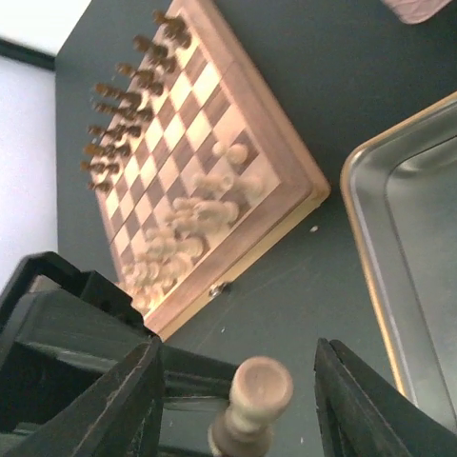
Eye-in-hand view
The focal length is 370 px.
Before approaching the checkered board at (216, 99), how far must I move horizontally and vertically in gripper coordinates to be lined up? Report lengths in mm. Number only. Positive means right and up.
[-19, 31]
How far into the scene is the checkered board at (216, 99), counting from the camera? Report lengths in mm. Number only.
334
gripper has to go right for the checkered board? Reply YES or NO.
NO.
